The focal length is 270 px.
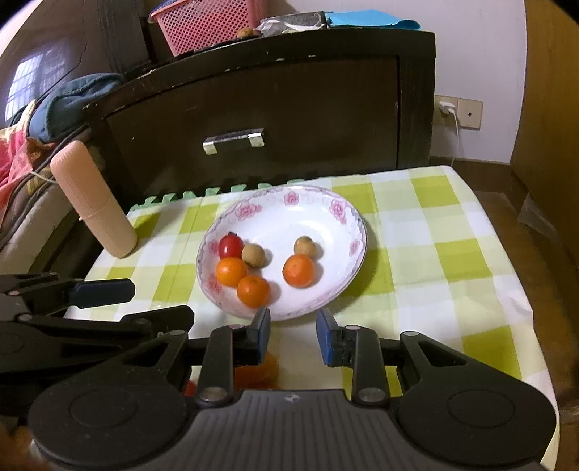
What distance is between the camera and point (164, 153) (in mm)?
390

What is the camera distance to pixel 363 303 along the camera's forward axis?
0.254 metres

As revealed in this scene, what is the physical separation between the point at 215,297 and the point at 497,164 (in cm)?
92.1

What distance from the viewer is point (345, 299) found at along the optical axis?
262 mm

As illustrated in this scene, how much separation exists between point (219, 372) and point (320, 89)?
0.334 m

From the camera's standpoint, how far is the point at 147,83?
29.4cm

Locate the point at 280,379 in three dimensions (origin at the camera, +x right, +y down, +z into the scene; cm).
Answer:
(-0.9, 11.2, 22.1)

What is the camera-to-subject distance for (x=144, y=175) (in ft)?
1.404

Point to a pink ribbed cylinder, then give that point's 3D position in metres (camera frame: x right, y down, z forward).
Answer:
(90, 199), at (-0.266, -0.070, 0.280)

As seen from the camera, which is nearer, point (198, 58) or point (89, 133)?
point (198, 58)

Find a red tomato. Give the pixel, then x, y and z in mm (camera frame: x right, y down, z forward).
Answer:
(229, 245), at (-68, -7, 294)

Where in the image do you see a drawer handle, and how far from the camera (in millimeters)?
(233, 139), 345 millimeters

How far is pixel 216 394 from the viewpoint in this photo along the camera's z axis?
0.188ft

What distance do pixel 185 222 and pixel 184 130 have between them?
142mm

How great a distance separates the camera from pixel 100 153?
0.396m

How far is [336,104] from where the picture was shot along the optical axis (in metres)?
0.307

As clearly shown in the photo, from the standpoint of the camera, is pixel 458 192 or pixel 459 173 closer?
pixel 458 192

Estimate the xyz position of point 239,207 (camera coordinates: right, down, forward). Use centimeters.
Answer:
(-6.7, -5.7, 33.8)

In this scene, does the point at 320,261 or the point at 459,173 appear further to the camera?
the point at 459,173

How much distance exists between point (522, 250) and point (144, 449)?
34.51 inches
